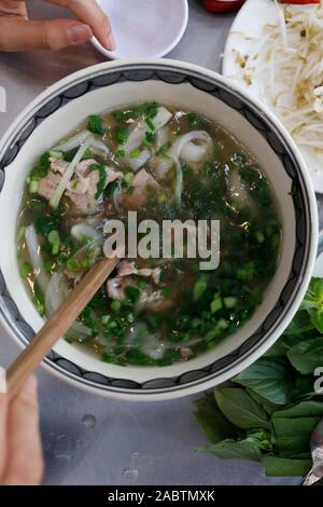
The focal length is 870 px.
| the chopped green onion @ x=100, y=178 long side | 2.1 centimetres. |
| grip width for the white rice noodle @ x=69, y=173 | 0.5 centimetres. |
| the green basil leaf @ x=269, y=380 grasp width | 2.8 centimetres. |
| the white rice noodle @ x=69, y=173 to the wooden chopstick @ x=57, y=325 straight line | 11.4 centimetres. |
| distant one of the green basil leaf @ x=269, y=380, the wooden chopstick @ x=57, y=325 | The green basil leaf. |
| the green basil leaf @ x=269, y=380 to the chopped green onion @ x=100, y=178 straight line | 17.5 centimetres. |
